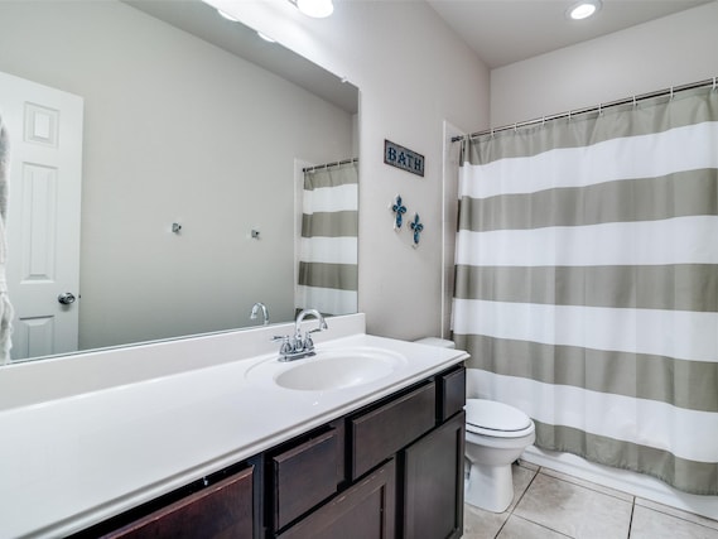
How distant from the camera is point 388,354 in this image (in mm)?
1309

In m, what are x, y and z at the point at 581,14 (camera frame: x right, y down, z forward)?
(1.34, -1.53, 2.07)

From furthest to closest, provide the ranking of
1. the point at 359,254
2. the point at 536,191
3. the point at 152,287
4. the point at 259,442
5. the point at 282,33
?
the point at 536,191 > the point at 359,254 > the point at 282,33 > the point at 152,287 > the point at 259,442

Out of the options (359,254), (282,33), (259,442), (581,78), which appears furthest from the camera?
(581,78)

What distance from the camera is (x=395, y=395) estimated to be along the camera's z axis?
101cm

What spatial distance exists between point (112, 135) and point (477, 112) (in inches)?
93.1

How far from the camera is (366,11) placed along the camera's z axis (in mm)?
1691

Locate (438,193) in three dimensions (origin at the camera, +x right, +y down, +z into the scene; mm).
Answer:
(500, -473, 2187)

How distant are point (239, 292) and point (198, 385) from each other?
392 millimetres

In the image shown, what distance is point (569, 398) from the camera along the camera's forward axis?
1869mm

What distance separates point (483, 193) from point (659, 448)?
1583 millimetres

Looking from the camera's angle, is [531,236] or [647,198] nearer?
[647,198]

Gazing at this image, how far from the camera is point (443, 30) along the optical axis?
2203 mm

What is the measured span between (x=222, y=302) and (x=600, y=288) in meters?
1.80

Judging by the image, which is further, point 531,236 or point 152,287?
point 531,236

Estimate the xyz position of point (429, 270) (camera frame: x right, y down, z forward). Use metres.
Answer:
(0.43, 0.01, 2.13)

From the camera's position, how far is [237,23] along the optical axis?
1238 mm

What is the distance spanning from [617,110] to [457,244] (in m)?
1.07

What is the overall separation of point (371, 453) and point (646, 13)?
9.44ft

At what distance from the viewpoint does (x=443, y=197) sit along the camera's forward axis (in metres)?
2.23

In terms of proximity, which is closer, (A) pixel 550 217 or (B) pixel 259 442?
(B) pixel 259 442

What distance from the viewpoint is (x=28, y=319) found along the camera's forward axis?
88 centimetres

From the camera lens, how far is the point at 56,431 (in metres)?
0.71
